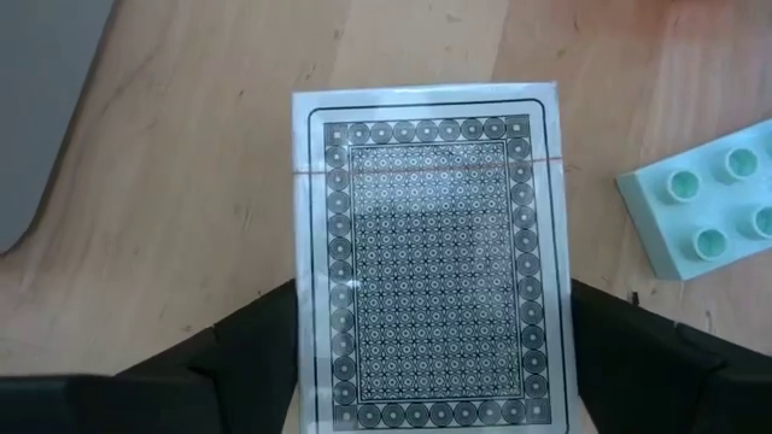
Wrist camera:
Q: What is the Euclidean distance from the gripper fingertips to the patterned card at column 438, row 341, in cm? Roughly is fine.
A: 2
